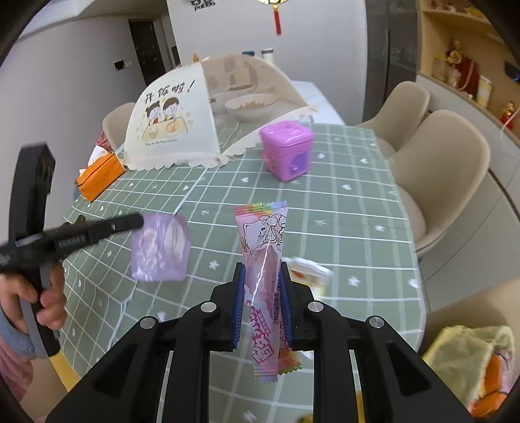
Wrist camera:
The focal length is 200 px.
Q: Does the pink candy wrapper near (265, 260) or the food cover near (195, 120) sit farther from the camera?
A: The food cover.
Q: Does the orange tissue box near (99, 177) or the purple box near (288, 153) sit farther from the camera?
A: The orange tissue box.
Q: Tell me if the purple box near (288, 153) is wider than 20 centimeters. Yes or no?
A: No.
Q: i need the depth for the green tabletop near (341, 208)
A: 32.1 centimeters.
